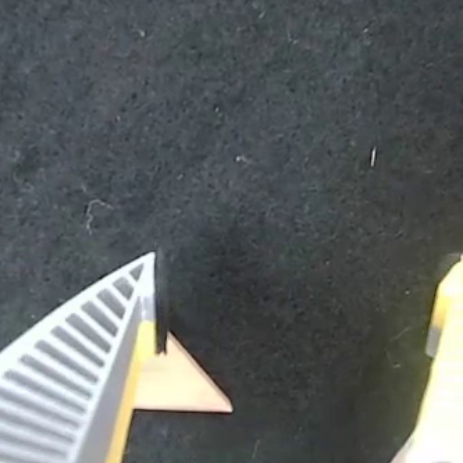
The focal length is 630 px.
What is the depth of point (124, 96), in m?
0.144
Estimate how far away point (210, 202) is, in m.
0.147
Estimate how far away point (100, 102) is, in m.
0.144
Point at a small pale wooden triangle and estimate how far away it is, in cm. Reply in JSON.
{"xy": [174, 385], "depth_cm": 14.5}
